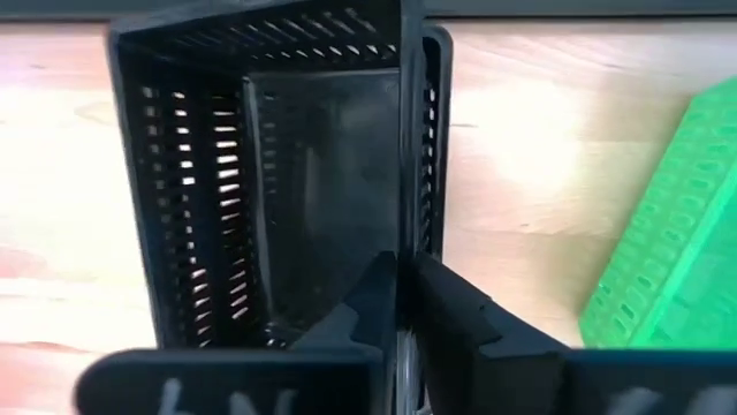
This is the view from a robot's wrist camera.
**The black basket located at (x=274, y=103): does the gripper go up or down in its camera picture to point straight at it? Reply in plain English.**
Go up to aim at the black basket located at (x=274, y=103).

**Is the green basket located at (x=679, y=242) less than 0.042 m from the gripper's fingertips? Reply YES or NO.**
NO.

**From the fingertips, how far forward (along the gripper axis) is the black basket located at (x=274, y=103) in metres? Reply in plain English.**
Approx. 0.090 m.

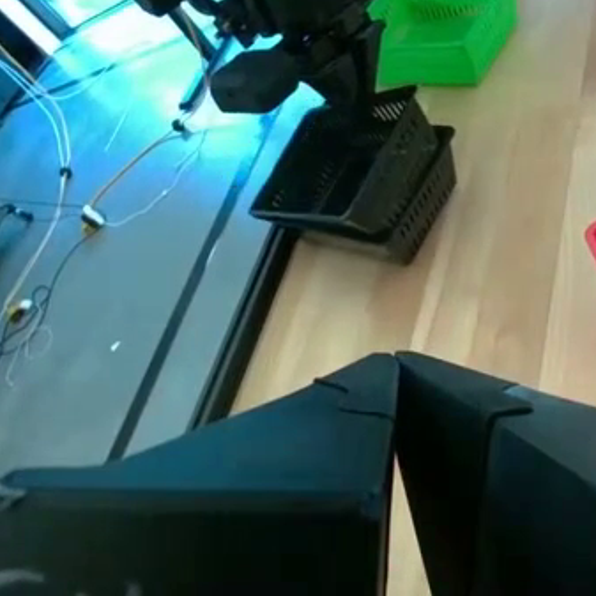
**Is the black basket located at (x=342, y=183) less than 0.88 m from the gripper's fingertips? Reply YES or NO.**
YES.

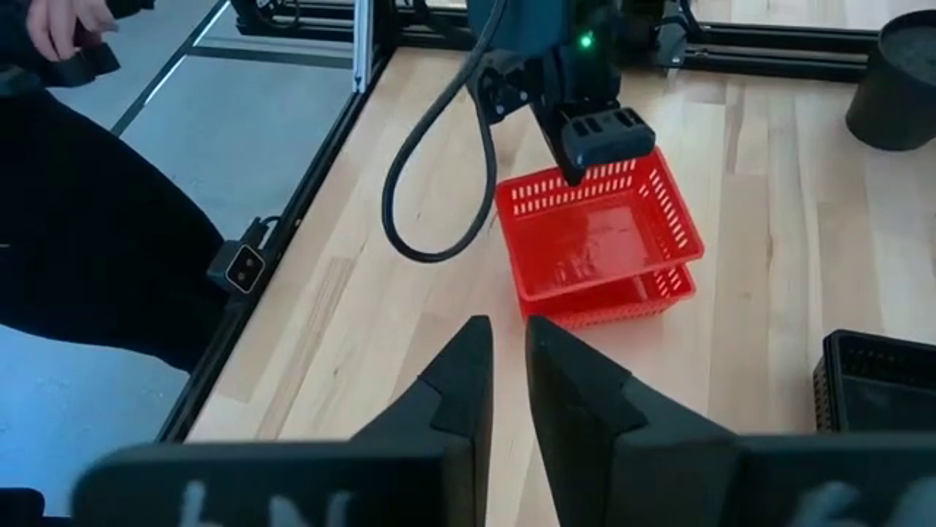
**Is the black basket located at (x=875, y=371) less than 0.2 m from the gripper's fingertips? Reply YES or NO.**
NO.

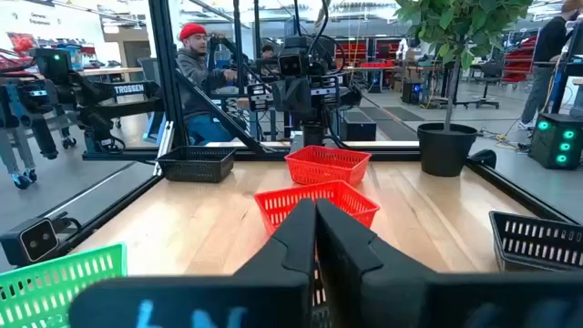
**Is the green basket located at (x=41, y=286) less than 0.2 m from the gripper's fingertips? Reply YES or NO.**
NO.

